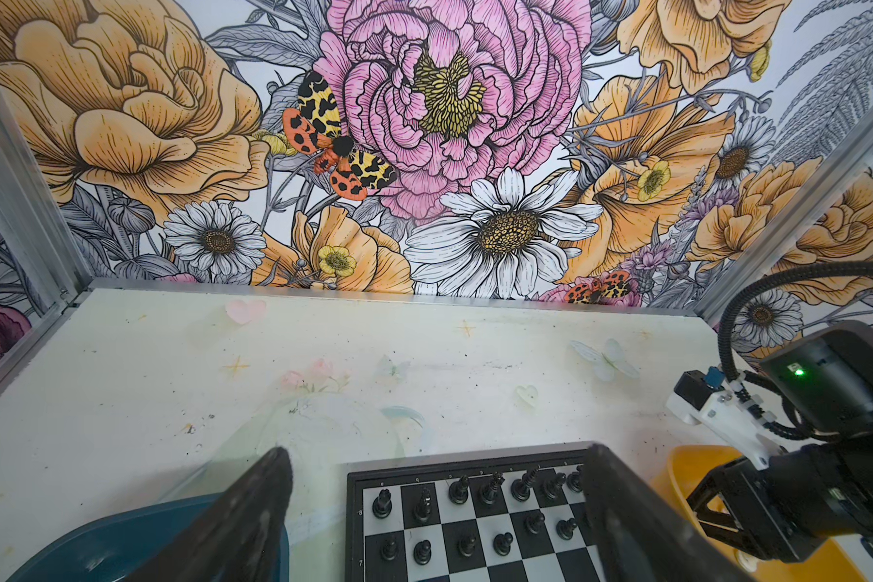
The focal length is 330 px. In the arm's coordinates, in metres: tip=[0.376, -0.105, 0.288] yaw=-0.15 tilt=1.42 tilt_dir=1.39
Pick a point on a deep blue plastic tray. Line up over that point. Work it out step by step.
Deep blue plastic tray: at (103, 550)
Where the gripper would land: below the picture
Error right in the picture ~ -0.191 m
Error up in the picture ~ 0.041 m
Picture right, in the arm's axes = (cos(yaw), sin(yaw)) = (cos(-0.15), sin(-0.15)) = (0.989, -0.149)
Picture up, in the arm's axes = (-sin(yaw), cos(yaw)) = (0.149, 0.989)
Move = error right * picture right + error up * picture up = -0.191 * (0.989, -0.149) + 0.041 * (0.149, 0.989) = (-0.183, 0.069) m
Target = tip + move = (0.376, -0.105) + (-0.183, 0.069) = (0.193, -0.036) m
Distance to move = sqrt((-0.183)**2 + 0.069**2) = 0.196 m
Already lined up (within 0.02 m)? 0.196 >= 0.02, so no
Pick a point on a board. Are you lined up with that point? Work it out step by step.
Board: at (543, 558)
Where the gripper would land: below the picture
Error right in the picture ~ 0.159 m
Error up in the picture ~ 0.059 m
Picture right, in the arm's axes = (cos(yaw), sin(yaw)) = (cos(-0.15), sin(-0.15)) = (0.989, -0.149)
Picture up, in the arm's axes = (-sin(yaw), cos(yaw)) = (0.149, 0.989)
Move = error right * picture right + error up * picture up = 0.159 * (0.989, -0.149) + 0.059 * (0.149, 0.989) = (0.166, 0.035) m
Target = tip + move = (0.376, -0.105) + (0.166, 0.035) = (0.542, -0.070) m
Distance to move = sqrt(0.166**2 + 0.035**2) = 0.170 m
Lined up (within 0.02 m)? 0.170 >= 0.02, so no
